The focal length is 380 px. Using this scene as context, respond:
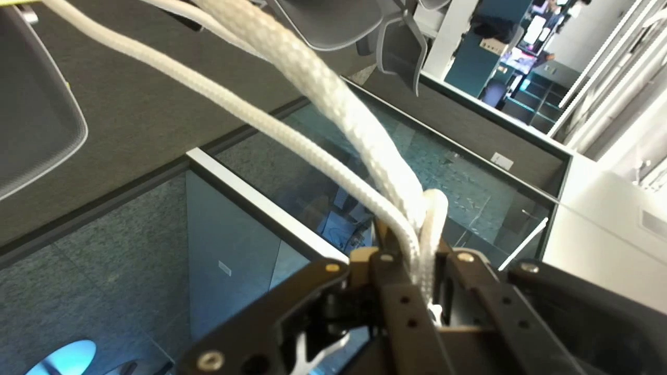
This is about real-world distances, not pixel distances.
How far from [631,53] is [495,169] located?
401.2cm

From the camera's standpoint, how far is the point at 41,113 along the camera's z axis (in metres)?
0.583

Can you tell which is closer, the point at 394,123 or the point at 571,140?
the point at 394,123

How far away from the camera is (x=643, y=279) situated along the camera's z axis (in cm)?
324.2

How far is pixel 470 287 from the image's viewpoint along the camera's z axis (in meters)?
0.107

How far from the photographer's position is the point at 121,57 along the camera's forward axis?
1.792 metres

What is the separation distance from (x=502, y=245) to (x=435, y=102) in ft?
5.919

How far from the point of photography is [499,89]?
6.102 meters

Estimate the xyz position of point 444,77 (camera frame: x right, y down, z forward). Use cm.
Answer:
(128.6, -132.8, 451.4)

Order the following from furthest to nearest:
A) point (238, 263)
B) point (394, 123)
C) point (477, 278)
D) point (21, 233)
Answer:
point (394, 123)
point (238, 263)
point (21, 233)
point (477, 278)

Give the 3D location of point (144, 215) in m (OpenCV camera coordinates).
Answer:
(-1.283, 0.176, 2.569)

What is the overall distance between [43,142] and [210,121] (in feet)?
6.850

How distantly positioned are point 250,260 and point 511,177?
273.3 cm

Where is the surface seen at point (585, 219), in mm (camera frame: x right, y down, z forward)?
(2335, 279, 3563)

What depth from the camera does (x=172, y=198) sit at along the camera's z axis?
270.5cm

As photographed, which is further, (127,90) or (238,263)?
(238,263)

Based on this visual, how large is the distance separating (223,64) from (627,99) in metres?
5.833

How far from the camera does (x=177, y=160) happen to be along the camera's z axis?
2533mm

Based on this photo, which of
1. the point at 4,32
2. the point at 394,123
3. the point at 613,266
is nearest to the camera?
the point at 4,32

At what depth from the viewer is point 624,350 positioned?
0.096 meters

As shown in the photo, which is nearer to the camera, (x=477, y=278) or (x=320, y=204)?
(x=477, y=278)

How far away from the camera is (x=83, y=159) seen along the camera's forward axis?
76.75 inches

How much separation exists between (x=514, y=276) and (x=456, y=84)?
4.813 m
